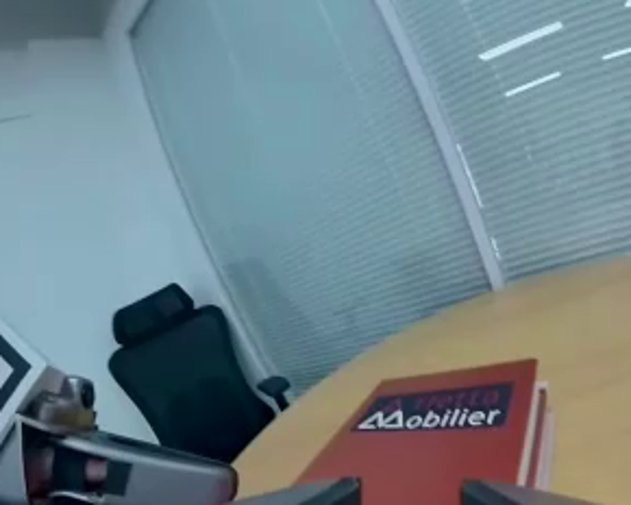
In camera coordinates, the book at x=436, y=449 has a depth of 17.6cm.
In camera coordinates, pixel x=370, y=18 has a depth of 78.0cm.
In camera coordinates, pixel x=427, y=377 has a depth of 27.6cm.
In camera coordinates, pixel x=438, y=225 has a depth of 80.3cm.
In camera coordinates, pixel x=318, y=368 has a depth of 120.4cm.
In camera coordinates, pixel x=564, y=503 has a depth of 5.7cm.
